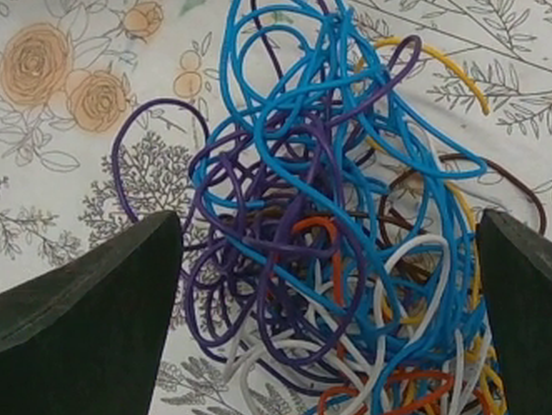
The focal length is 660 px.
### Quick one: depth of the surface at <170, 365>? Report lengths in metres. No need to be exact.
0.26

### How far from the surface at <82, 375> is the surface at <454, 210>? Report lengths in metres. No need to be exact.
0.15

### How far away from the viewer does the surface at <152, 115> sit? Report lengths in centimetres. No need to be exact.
27

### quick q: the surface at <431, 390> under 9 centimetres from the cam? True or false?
false

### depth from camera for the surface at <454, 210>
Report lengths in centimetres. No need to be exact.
21

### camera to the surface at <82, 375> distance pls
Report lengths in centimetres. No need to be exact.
10

